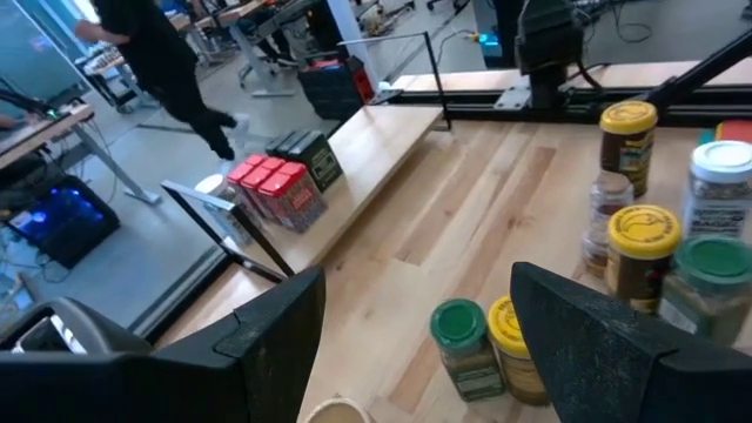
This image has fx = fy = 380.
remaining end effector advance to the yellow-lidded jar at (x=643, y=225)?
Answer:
0.182 meters
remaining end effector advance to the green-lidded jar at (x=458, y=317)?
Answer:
0.159 meters
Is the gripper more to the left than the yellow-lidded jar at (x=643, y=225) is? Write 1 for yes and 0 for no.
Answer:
1
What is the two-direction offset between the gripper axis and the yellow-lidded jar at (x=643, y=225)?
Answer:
0.199 meters right, then 0.054 meters down
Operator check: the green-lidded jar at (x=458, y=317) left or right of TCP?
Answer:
Right
